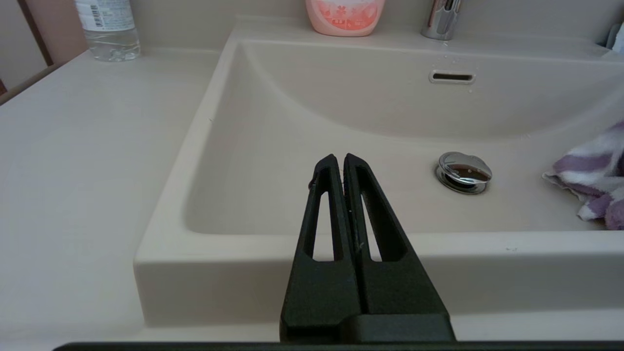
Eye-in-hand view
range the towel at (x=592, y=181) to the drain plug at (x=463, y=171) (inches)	5.3
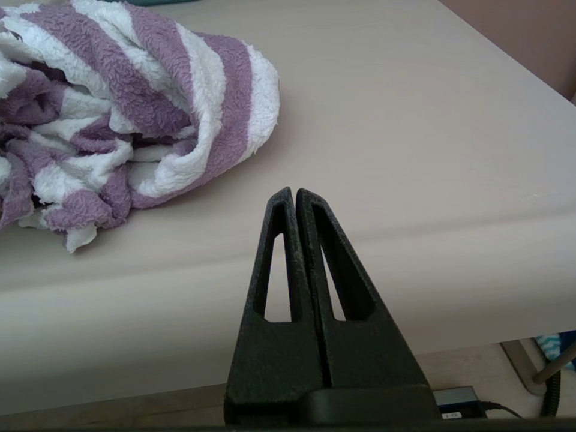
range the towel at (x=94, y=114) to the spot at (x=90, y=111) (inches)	0.1
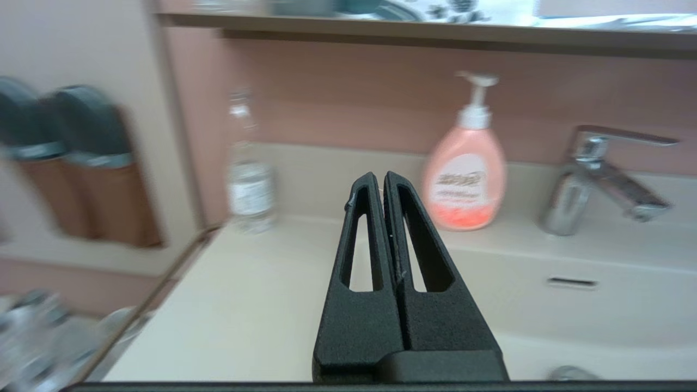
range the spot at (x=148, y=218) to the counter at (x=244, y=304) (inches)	13.5
